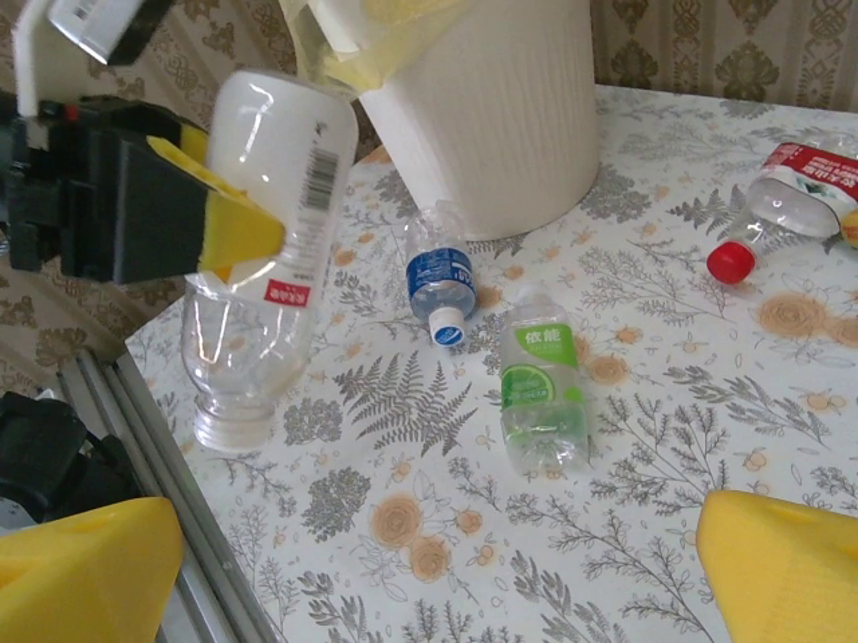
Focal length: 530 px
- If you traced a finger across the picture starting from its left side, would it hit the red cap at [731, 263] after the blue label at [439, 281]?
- yes
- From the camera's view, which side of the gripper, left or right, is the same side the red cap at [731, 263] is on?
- right
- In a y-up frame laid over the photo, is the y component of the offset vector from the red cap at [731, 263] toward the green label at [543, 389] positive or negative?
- negative
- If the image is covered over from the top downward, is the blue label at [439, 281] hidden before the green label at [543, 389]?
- yes
